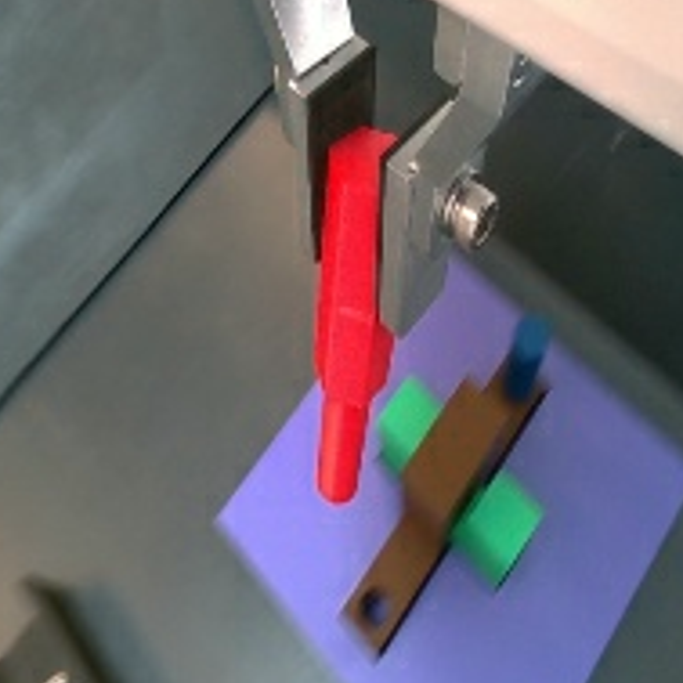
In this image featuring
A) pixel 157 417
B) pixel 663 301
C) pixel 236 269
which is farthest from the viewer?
pixel 236 269

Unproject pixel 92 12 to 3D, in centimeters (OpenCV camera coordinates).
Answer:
(-22.6, -22.4, 51.8)

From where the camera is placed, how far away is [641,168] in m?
0.383

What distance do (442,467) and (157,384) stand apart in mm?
290

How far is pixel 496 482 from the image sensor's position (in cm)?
32.3

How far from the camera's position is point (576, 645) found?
0.338 metres

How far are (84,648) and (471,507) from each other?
0.288m

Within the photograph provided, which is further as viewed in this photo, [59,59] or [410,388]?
[59,59]

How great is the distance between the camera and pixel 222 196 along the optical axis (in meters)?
0.557

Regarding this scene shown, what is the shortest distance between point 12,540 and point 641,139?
531mm

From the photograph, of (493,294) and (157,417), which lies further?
(157,417)

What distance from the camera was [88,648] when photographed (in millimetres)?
405

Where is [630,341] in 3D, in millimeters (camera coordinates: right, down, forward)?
(232, 0, 452)

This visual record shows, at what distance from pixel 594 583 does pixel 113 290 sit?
1.460 feet

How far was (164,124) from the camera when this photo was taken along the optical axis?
0.549m

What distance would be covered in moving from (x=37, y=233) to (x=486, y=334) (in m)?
0.397

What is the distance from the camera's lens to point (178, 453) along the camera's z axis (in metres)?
0.471

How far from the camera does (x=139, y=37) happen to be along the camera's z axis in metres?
0.536

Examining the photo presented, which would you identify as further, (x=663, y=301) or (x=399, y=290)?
(x=663, y=301)

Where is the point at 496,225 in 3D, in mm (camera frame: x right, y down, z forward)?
(138, -76, 503)

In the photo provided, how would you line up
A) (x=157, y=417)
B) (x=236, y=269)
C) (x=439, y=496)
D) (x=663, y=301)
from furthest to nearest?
(x=236, y=269) > (x=157, y=417) > (x=663, y=301) > (x=439, y=496)

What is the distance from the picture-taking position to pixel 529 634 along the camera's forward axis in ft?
1.127

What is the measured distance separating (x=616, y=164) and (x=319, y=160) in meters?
0.324
